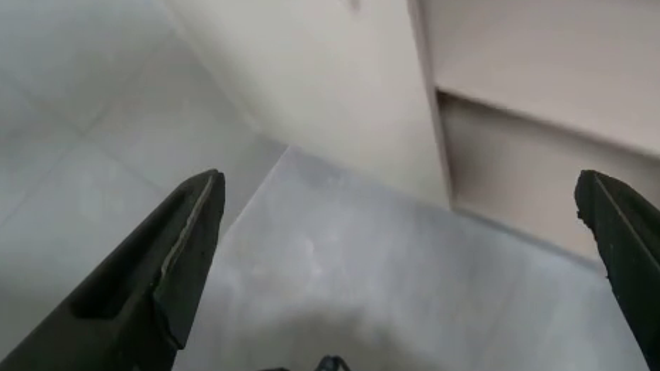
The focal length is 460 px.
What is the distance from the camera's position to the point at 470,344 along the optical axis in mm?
719

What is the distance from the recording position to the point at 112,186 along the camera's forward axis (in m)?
0.76

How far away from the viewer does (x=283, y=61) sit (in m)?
0.61

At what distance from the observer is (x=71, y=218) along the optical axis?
72.6cm

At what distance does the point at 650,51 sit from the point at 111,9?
2.130 ft

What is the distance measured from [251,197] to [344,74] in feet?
1.68

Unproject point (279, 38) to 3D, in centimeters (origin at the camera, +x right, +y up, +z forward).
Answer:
(-5.8, 17.5, 56.4)

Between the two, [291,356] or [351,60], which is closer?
[351,60]

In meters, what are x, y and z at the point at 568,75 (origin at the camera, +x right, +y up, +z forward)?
(0.245, 0.113, 0.455)

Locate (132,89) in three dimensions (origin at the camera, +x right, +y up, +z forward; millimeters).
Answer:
(-294, 143, 722)

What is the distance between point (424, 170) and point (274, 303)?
0.41 meters

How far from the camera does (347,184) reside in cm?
92.1

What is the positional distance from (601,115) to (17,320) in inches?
32.48

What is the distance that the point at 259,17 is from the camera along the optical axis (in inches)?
21.63

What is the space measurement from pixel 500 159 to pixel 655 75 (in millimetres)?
319

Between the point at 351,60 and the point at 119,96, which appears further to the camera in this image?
the point at 119,96

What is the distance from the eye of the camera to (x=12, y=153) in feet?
2.06

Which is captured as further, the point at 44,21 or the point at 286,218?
the point at 286,218

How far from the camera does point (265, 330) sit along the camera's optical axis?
0.86 m

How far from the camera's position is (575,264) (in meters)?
0.71

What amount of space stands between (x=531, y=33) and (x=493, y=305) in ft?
1.43
